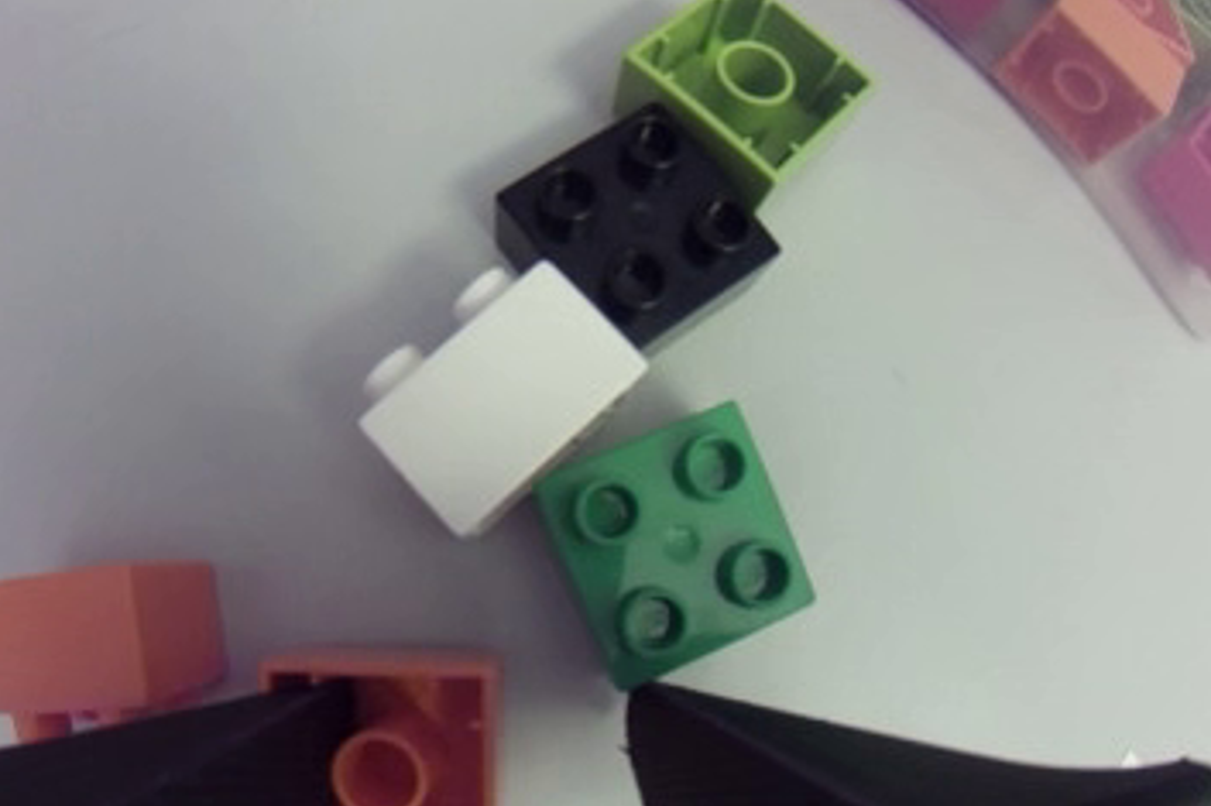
For my lab report, what is the width of the green brick near (x=663, y=516)? In m, please.

Around 0.031 m across.

From where this photo was taken, how far away is the green brick near (x=663, y=516)? In m, please.

0.104 m.

